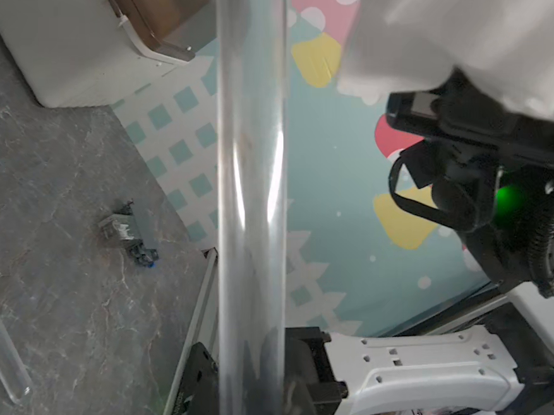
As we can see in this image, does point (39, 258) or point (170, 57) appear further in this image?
point (170, 57)

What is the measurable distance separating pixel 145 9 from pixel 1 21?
0.491ft

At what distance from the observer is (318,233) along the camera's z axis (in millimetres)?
687

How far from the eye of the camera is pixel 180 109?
0.621 metres

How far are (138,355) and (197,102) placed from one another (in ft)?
1.154

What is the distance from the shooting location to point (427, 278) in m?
0.713

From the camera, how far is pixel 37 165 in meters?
0.376

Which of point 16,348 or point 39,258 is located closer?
point 16,348

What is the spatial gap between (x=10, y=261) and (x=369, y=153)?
490 millimetres

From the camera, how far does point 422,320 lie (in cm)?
73.8

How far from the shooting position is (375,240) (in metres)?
0.691

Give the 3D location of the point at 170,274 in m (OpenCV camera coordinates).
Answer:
(-0.132, 0.075, 0.526)

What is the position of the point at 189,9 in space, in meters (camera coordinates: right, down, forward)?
(-0.085, -0.181, 0.390)

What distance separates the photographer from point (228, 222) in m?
0.078

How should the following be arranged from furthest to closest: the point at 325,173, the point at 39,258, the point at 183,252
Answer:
the point at 325,173 > the point at 183,252 > the point at 39,258

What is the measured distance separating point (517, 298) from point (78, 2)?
0.453 metres

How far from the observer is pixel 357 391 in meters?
0.387
